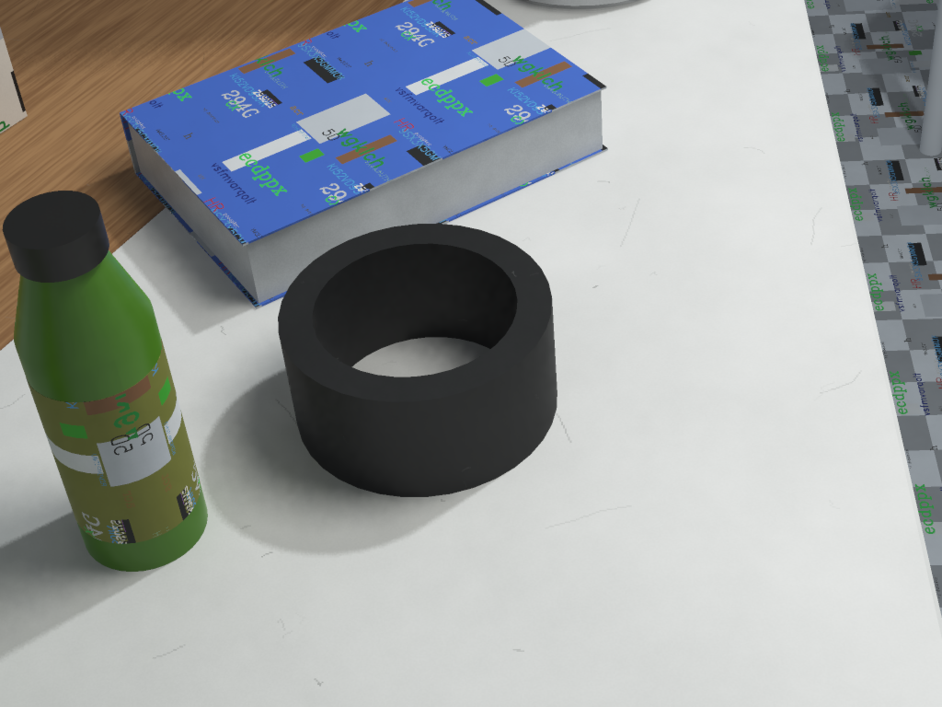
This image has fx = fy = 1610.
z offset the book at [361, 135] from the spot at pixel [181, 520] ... 0.138 meters
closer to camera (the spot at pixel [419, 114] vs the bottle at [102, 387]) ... The bottle at [102, 387]
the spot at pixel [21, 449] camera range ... 0.624 meters
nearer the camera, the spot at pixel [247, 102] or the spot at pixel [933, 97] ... The spot at pixel [247, 102]
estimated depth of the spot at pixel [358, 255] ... 0.621 meters
